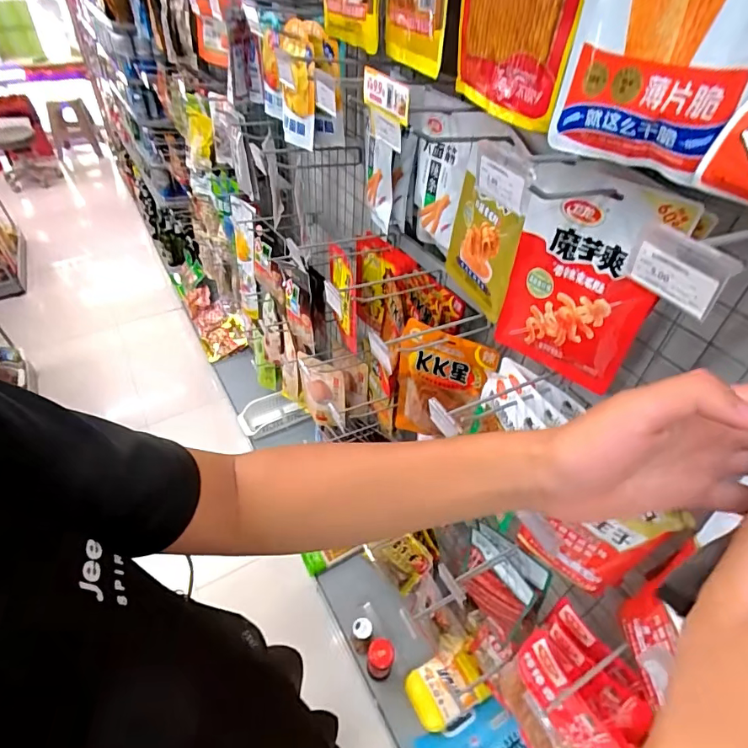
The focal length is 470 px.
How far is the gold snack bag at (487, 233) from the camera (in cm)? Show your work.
Opposite edges: (516, 152), (478, 310)
Physical span ≈ 25.0 cm
Span in the image = sqrt((516 - 478)^2 + (310 - 152)^2) = 163 px
Depth = focal length * physical span / span in the image = 470 * 25.0 / 163 = 72.1 cm
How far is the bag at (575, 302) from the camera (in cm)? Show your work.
Opposite edges: (590, 196), (591, 392)
Physical span ≈ 23.7 cm
Span in the image = sqrt((591 - 590)^2 + (392 - 196)^2) = 196 px
Depth = focal length * physical span / span in the image = 470 * 23.7 / 196 = 56.8 cm
